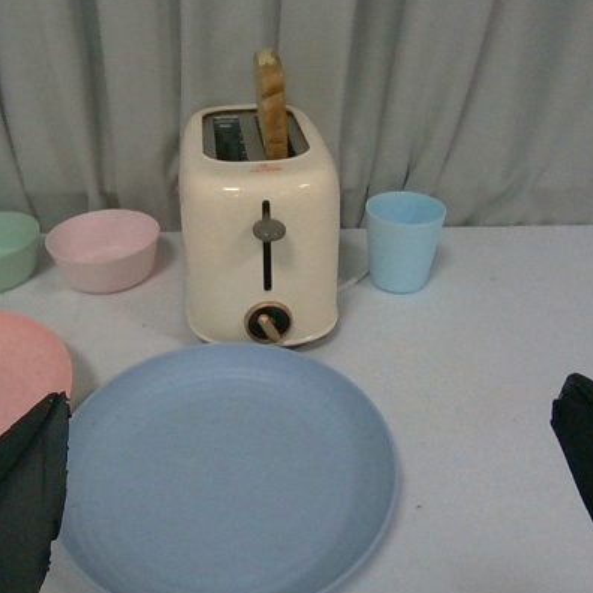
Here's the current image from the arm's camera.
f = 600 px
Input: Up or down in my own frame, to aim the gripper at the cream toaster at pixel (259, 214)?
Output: down
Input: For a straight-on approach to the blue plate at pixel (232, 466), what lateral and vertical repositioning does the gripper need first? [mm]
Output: left: 13 mm, down: 259 mm
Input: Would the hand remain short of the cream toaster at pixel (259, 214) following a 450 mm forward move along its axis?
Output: nope
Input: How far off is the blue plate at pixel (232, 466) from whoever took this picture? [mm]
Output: 413 mm
